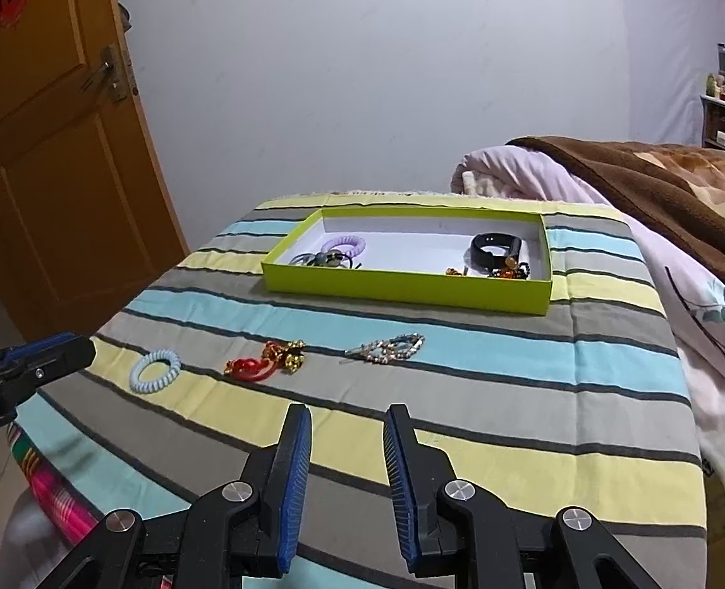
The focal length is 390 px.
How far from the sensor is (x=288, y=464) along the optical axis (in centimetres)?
8.6

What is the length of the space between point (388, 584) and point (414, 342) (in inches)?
7.25

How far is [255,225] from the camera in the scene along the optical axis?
1.890 ft

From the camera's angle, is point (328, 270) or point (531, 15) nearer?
point (328, 270)

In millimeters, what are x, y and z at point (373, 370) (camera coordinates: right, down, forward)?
(9, 56, 283)

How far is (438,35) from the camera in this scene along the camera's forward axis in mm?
1184

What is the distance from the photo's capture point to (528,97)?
133.6 centimetres

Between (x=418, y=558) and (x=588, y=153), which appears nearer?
(x=418, y=558)

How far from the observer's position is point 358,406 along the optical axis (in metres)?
0.257

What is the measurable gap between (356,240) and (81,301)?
1.324 metres

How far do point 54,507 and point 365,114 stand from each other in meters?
1.419

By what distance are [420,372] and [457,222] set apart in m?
0.231

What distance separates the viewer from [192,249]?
149.6 centimetres

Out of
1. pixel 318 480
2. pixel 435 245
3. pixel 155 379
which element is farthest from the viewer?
pixel 435 245

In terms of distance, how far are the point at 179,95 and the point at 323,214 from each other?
1.110 metres

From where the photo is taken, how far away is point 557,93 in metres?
1.331

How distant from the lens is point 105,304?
1230mm

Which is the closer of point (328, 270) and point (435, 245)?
point (328, 270)

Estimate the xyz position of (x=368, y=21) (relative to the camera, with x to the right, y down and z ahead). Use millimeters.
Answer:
(32, -972, 1134)

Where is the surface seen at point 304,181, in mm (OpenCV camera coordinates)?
(-214, -432, 1426)

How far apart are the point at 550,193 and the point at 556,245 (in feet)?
0.889

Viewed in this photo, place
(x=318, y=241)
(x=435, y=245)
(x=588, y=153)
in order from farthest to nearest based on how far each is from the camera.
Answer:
(x=588, y=153), (x=318, y=241), (x=435, y=245)

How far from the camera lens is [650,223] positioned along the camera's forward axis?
520mm
